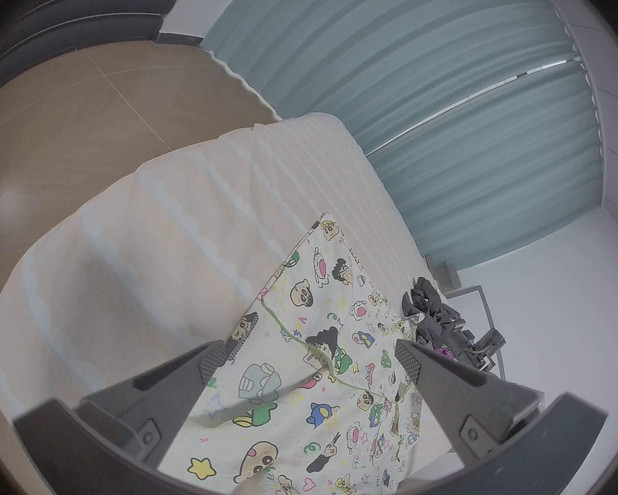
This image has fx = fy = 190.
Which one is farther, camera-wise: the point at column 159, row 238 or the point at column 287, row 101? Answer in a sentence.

The point at column 287, row 101 is deeper.

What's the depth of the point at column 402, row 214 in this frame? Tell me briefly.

Around 155.2 centimeters.

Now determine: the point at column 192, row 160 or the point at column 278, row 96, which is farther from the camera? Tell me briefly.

Farther: the point at column 278, row 96

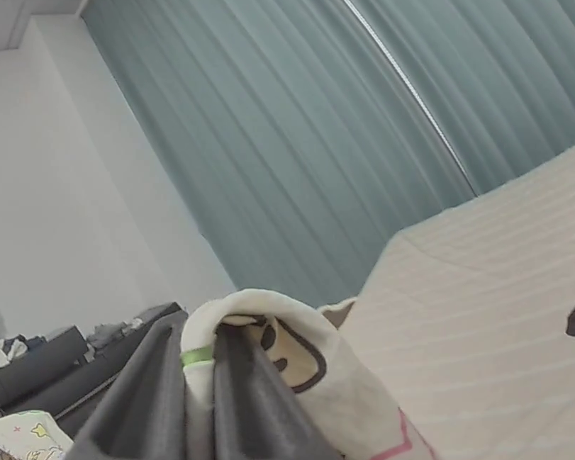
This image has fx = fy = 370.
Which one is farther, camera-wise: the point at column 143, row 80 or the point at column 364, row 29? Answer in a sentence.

The point at column 143, row 80 is deeper.

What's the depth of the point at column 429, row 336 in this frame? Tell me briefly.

Around 90.1 centimeters.

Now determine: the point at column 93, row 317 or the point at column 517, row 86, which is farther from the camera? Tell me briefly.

Farther: the point at column 93, row 317

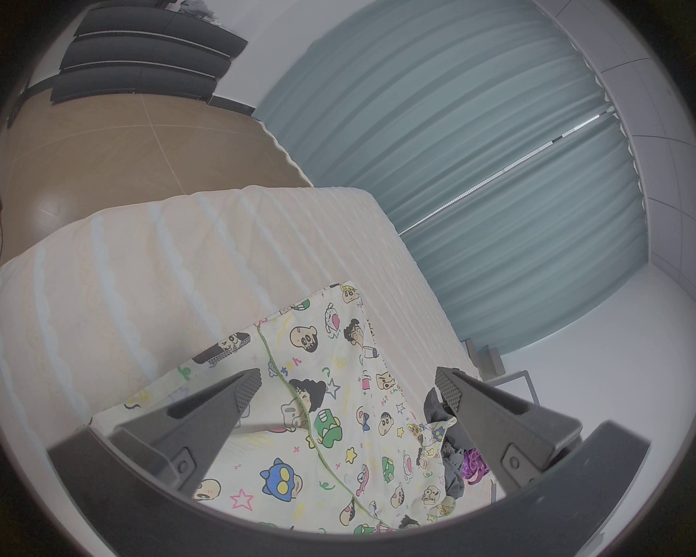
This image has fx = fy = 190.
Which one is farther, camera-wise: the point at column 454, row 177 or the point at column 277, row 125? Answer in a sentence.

The point at column 277, row 125 is deeper.

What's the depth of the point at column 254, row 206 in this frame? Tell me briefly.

Around 29.5 centimeters.

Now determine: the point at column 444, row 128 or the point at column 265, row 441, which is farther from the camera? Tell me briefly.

Farther: the point at column 444, row 128

